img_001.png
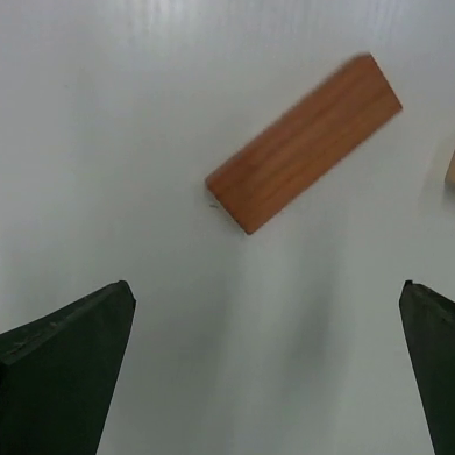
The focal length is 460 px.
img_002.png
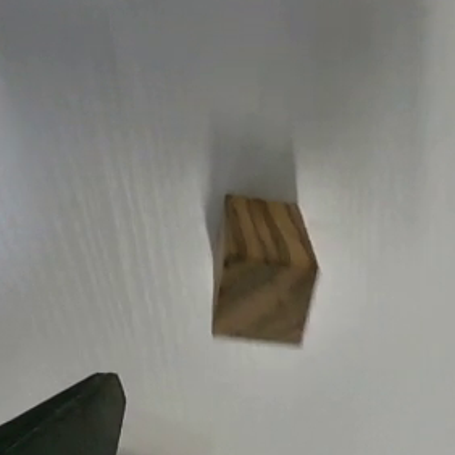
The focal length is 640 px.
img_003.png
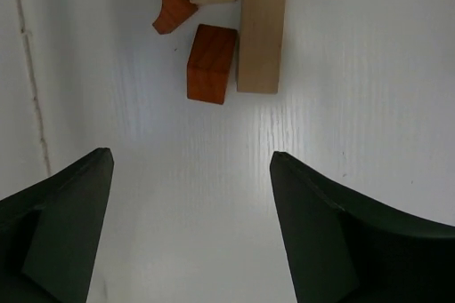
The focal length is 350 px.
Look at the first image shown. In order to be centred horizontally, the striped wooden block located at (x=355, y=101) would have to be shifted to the left.
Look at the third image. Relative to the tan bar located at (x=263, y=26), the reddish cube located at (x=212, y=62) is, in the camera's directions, 35 millimetres left, 25 millimetres down and 1 millimetre forward.
